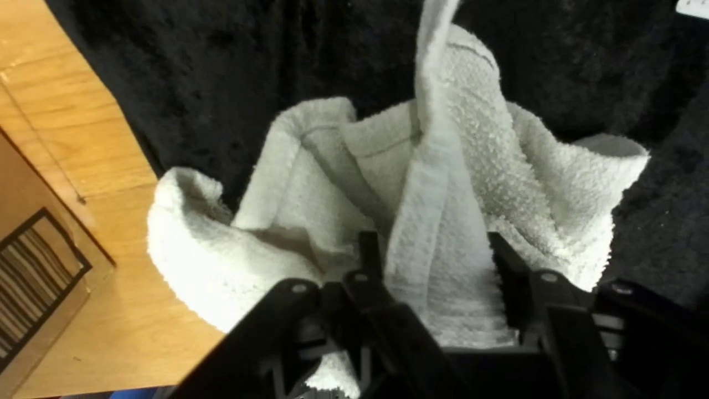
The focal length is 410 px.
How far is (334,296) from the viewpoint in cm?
12.4

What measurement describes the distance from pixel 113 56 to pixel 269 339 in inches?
4.98

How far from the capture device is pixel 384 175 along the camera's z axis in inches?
5.69

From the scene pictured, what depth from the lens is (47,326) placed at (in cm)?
17.6

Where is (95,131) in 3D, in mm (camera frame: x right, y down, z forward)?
(-114, -31, 177)

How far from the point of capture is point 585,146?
0.159m

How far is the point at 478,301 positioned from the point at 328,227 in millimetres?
57

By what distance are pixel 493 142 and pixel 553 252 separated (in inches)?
1.89

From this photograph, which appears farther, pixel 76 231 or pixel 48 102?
pixel 76 231

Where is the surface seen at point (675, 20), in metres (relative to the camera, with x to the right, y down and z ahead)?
(0.112, -0.064, 0.143)

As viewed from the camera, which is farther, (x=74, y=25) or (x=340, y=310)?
(x=74, y=25)

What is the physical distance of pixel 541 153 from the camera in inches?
5.65

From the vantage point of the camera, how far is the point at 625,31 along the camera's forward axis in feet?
0.477

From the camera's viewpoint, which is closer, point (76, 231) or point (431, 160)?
point (431, 160)

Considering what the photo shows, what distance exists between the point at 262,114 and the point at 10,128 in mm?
115

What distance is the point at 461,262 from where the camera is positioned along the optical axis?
0.437 ft

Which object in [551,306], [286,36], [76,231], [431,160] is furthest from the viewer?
[76,231]

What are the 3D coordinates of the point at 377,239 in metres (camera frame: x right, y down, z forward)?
(0.008, 0.014, 0.155)

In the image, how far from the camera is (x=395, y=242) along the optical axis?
0.428 ft

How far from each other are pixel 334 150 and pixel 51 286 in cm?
14.4

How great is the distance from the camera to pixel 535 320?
0.104m

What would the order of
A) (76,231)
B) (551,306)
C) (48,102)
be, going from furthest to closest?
(76,231) > (48,102) > (551,306)

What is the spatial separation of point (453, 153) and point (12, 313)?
183 millimetres
